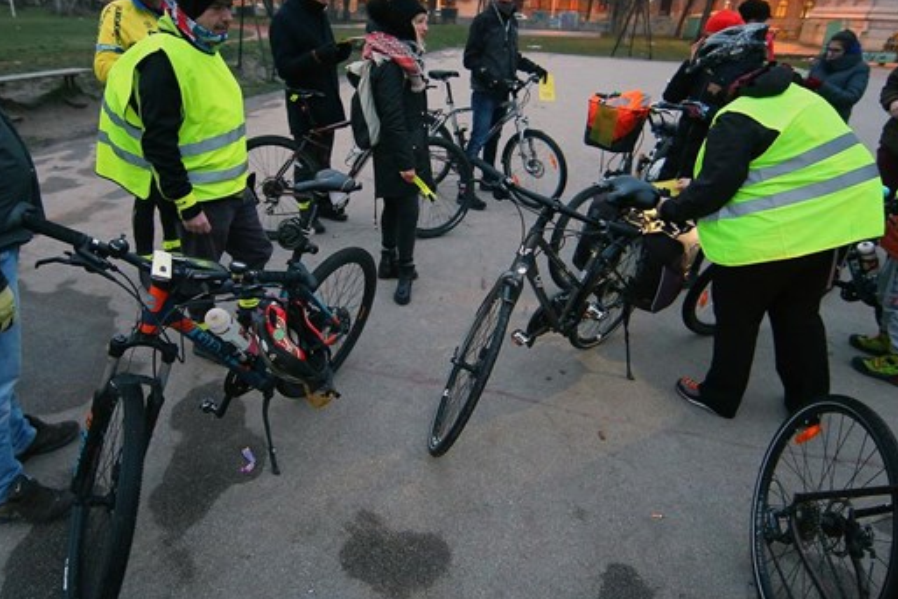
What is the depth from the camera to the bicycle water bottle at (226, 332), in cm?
218.9
